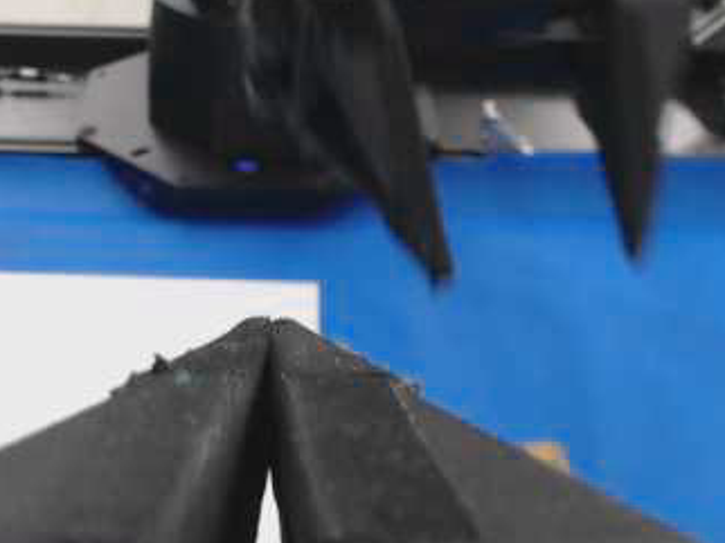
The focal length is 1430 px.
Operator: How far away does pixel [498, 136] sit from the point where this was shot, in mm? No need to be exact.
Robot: 850 mm
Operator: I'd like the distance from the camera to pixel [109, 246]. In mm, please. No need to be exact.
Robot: 724 mm
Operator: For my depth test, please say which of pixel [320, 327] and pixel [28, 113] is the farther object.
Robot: pixel [28, 113]
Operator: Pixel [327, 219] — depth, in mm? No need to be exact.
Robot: 764 mm
